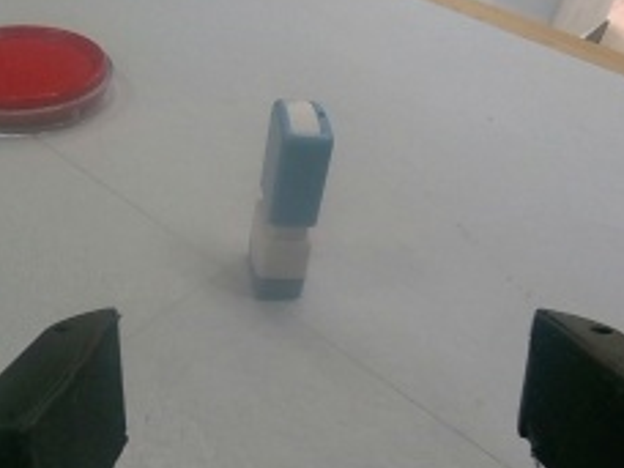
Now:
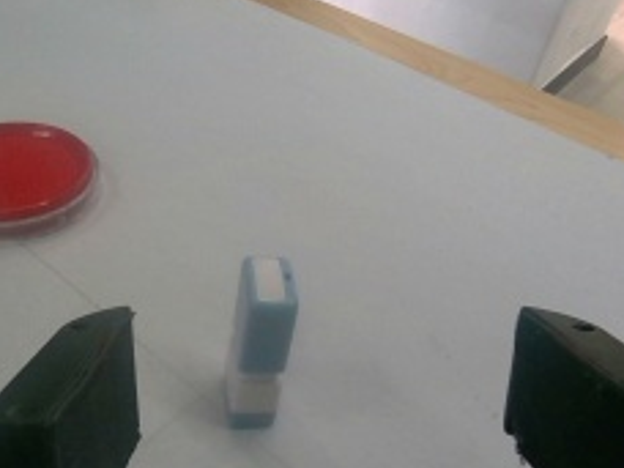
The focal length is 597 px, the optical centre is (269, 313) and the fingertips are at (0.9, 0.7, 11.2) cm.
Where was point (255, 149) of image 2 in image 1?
[272, 61]
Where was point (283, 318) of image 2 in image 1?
[317, 155]
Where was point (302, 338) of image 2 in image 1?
[330, 216]
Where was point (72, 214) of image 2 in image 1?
[86, 110]
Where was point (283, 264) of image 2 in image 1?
[315, 106]
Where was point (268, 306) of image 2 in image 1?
[302, 139]
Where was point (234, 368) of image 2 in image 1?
[261, 227]
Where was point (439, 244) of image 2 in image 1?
[463, 148]
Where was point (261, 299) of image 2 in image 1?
[294, 132]
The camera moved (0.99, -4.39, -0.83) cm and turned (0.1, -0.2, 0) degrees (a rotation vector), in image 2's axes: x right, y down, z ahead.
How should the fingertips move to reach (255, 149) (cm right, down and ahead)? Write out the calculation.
Same point in image 1: (272, 61)
Lens distortion: small
Corrected for the turn = (272, 61) rotated by (-0.1, 0.2, 0) degrees = (274, 62)
Parallax in y = 62 - 149 = -87 px
Pixels from centre = 62 - 313 = -251 px
Depth = (focal length * move down - pixels from centre * move ahead) / parallax = (597 * (-4.39) - (-251) * (-0.83)) / (-87) = (-2620.83 - 208.33) / (-87) = -2829.16 / (-87) = 32.5 cm
Right of the camera = (x - centre x) * depth / focal length = (255 - 269) * 32.5 / 597 = -0.8 cm
Down from the camera = (y - centre y) * depth / focal length = (149 - 313) * 32.5 / 597 = -8.9 cm
Offset = (right, down, depth) - fingertips = (-0.8, -8.9, 32.5) - (0.9, 0.7, 11.2) = (-1.7, -9.6, 21.3) cm
Would the fingertips close on that exact spot? no
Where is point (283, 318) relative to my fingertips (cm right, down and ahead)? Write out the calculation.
Same point in image 1: (317, 155)
Lens distortion: small
Corrected for the turn = (317, 155) rotated by (-0.1, 0.2, 0) degrees = (319, 156)
Parallax in y = 156 - 318 = -162 px
Pixels from centre = 156 - 313 = -157 px
Depth = (focal length * move down - pixels from centre * move ahead) / parallax = (597 * (-4.39) - (-157) * (-0.83)) / (-162) = (-2620.83 - 130.31) / (-162) = -2751.14 / (-162) = 17.0 cm
Right of the camera = (x - centre x) * depth / focal length = (283 - 269) * 17.0 / 597 = 0.4 cm
Down from the camera = (y - centre y) * depth / focal length = (318 - 313) * 17.0 / 597 = 0.1 cm
Offset = (right, down, depth) - fingertips = (0.4, 0.1, 17.0) - (0.9, 0.7, 11.2) = (-0.5, -0.6, 5.8) cm
Would the fingertips close on that exact spot? no
